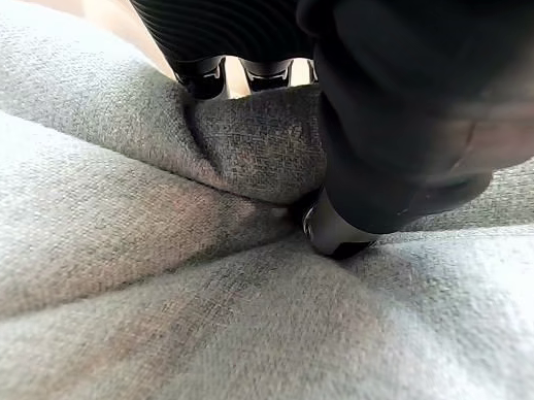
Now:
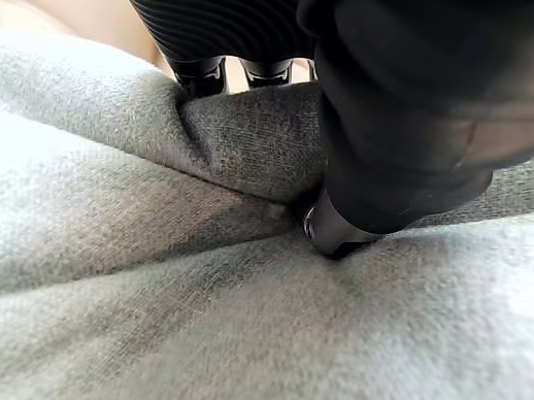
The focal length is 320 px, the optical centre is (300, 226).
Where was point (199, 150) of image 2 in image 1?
moved
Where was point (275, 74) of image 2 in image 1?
on the gripper
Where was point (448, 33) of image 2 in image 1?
on the gripper
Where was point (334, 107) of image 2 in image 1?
on the gripper
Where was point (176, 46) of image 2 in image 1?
on the gripper
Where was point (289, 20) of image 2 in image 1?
on the gripper
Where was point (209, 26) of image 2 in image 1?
on the gripper
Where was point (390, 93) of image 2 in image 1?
on the gripper
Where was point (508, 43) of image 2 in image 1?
on the gripper
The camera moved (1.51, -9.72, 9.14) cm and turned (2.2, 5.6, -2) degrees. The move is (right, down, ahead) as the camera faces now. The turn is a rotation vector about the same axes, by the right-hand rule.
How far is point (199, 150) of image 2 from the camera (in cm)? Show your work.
Match in image 1: it moved, so can't triangulate
Depth by eye ≈ 8.8 cm
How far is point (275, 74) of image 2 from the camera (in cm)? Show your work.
Match in image 1: it moves with the camera, so can't triangulate
Depth by eye ≈ 9.2 cm
